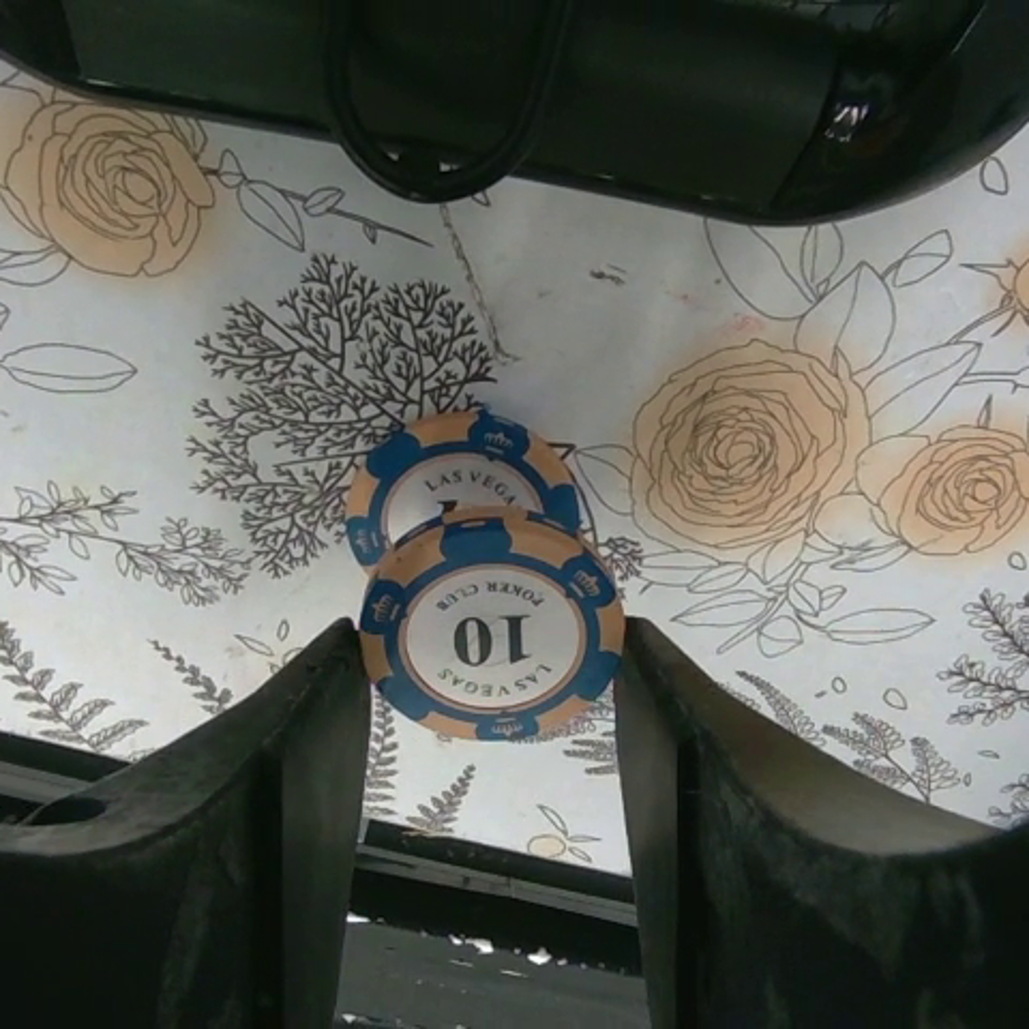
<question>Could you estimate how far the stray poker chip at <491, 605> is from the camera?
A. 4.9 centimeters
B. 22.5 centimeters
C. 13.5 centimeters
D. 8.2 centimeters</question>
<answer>C</answer>
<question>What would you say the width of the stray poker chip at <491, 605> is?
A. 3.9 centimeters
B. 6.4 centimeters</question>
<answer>A</answer>
